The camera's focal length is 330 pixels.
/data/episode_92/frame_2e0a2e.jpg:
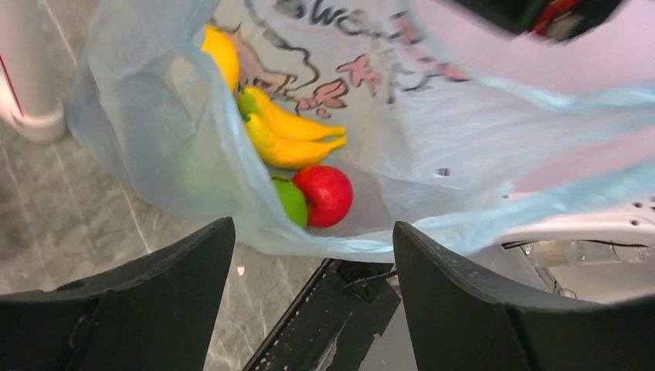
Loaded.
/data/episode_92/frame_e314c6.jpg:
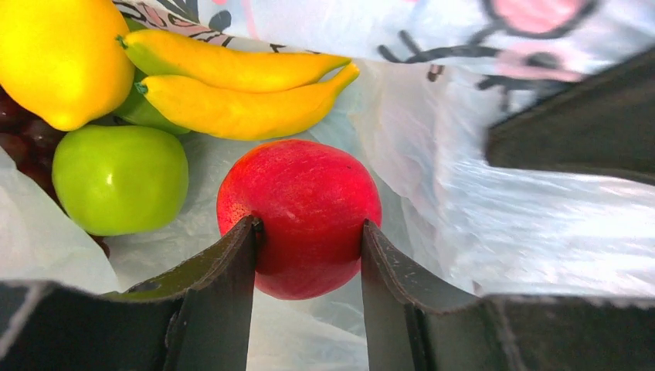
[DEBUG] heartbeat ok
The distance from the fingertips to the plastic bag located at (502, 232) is 7.7 cm.
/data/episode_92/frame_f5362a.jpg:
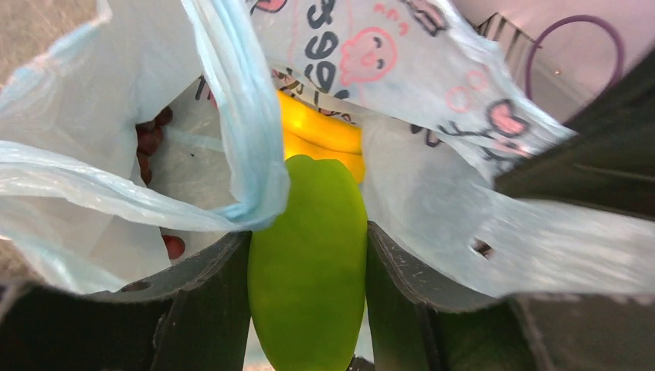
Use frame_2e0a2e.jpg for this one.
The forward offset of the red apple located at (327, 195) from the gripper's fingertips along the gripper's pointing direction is 15.3 cm.
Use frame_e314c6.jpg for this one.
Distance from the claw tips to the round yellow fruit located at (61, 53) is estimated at 15.5 cm.
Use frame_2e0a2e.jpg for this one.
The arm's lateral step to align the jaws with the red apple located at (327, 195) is 0.6 cm right.
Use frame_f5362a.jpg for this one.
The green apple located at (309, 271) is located 3.1 cm from the end effector's fingertips.
